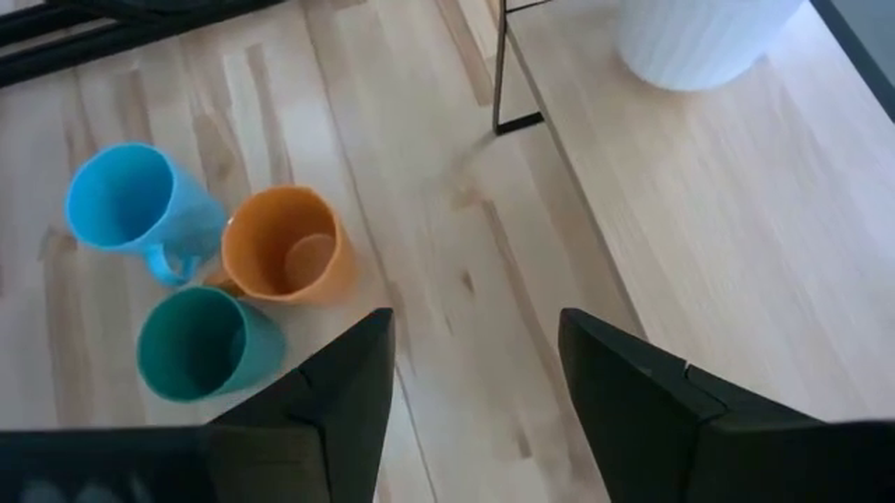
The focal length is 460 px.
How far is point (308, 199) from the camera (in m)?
0.350
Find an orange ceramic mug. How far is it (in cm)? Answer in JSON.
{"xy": [287, 253], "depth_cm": 41.7}
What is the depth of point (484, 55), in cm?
47.5
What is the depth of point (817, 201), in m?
0.266
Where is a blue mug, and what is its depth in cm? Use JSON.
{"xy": [141, 210], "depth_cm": 41.2}
